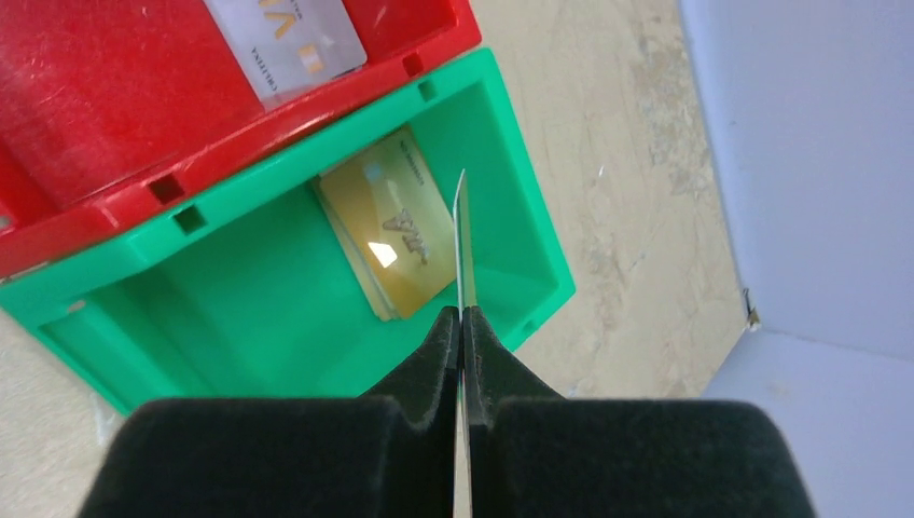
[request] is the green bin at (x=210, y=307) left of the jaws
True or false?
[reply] true
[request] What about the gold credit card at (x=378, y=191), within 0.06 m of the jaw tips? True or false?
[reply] false
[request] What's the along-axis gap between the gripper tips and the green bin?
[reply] 0.033 m
